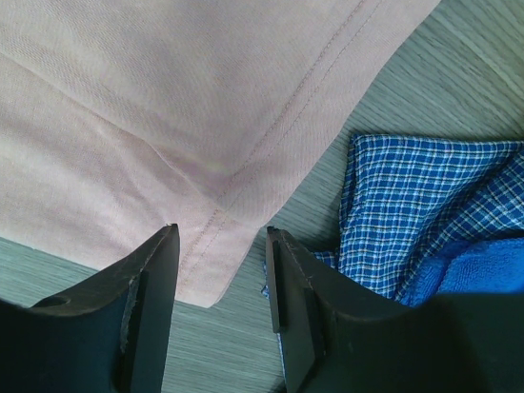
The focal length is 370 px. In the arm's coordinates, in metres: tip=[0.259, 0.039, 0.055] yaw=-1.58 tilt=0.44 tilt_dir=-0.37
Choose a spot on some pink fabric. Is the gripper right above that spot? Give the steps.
Pink fabric: at (111, 101)
Going straight down, the gripper lands at: (216, 207)
Gap right in the picture ≈ -0.041 m
Gap up in the picture ≈ 0.047 m
Picture right, in the arm's axes = (cos(yaw), sin(yaw)) = (cos(-1.58), sin(-1.58)) = (-0.009, -1.000)
Picture up, in the arm's axes = (-sin(yaw), cos(yaw)) = (1.000, -0.009)
Move = gap right * picture right + gap up * picture up = -0.041 * (-0.009, -1.000) + 0.047 * (1.000, -0.009) = (0.047, 0.041) m
New position = tip + move = (0.259, 0.039) + (0.047, 0.041) = (0.306, 0.080) m
Length of the move = sqrt(0.047^2 + 0.041^2) = 0.062 m
Lined up (within 0.02 m)? 0.062 >= 0.02, so no
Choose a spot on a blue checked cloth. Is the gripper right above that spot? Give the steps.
Blue checked cloth: at (418, 195)
Going straight down, the gripper lands at: (216, 207)
Gap right in the picture ≈ 0.108 m
Gap up in the picture ≈ -0.005 m (measured in the arm's xy plane; from this camera angle, the point appears above the landing spot)
Picture right, in the arm's axes = (cos(yaw), sin(yaw)) = (cos(-1.58), sin(-1.58)) = (-0.009, -1.000)
Picture up, in the arm's axes = (-sin(yaw), cos(yaw)) = (1.000, -0.009)
Move = gap right * picture right + gap up * picture up = 0.108 * (-0.009, -1.000) + (-0.005) * (1.000, -0.009) = (-0.006, -0.108) m
New position = tip + move = (0.259, 0.039) + (-0.006, -0.108) = (0.253, -0.069) m
Length of the move = sqrt((-0.006)^2 + (-0.108)^2) = 0.108 m
Lined up (within 0.02 m)? 0.108 >= 0.02, so no
